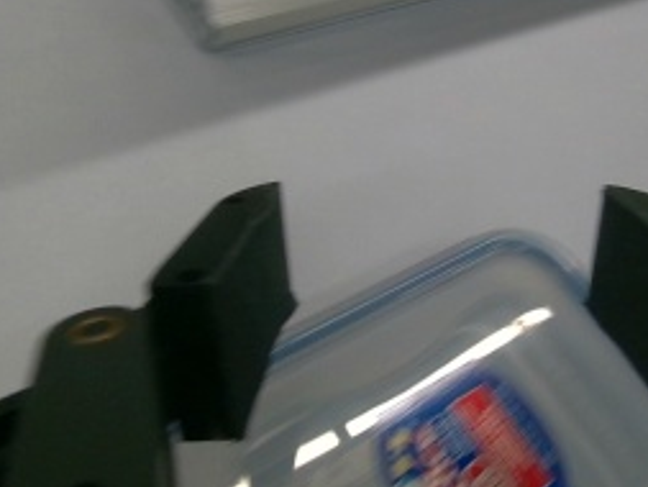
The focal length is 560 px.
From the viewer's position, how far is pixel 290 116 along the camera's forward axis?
0.807 ft

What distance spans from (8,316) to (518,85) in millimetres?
232

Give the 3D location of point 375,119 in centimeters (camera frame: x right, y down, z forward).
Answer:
(2.4, -5.6, 24.7)

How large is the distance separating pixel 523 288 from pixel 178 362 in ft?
0.49

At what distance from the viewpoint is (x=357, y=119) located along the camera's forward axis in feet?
0.81

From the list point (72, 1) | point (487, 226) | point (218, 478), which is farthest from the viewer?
point (72, 1)

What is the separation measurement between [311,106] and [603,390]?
0.545 ft

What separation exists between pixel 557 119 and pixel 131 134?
0.621ft

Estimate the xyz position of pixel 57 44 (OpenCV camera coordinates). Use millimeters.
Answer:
(-119, -90, 267)

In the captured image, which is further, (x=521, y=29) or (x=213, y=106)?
(x=521, y=29)

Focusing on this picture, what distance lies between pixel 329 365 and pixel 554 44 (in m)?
0.22

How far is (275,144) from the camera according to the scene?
0.774 ft

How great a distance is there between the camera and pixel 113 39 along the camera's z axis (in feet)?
0.89

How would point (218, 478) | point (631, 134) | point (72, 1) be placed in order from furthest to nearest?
point (72, 1) → point (631, 134) → point (218, 478)

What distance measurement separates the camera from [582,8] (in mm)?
310

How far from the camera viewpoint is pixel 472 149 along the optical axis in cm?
23.8

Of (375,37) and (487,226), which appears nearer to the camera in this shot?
(487,226)

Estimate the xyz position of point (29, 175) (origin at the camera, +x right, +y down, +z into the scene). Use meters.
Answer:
(-0.108, -0.025, 0.222)

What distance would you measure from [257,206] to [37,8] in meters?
0.24

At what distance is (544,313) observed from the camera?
0.19 meters

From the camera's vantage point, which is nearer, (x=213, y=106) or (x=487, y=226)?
(x=487, y=226)

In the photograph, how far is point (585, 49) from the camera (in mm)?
287

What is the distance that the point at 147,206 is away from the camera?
0.21m
